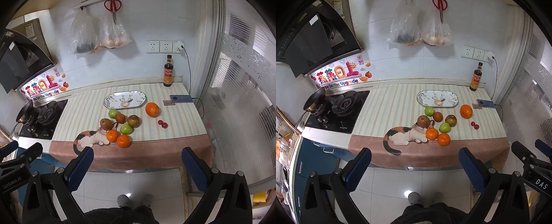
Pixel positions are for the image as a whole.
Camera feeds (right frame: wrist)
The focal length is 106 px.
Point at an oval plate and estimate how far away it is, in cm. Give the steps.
Pixel: (437, 99)
Edge pixels: (415, 98), (458, 99)
Apparent size = √((458 − 415)² + (99 − 98)²) = 43 px
Actual size ≈ 28.6 cm
Distance from the camera = focal length × actual size ÷ apparent size = 106 × 28.6 ÷ 43 = 70.5 cm
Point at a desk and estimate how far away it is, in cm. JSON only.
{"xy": [388, 110], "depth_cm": 66.4}
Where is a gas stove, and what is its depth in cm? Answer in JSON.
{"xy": [343, 110], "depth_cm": 64.9}
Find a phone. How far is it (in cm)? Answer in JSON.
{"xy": [485, 103], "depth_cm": 65.7}
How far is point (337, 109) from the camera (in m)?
0.661
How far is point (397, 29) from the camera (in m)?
0.395
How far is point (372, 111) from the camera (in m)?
0.666
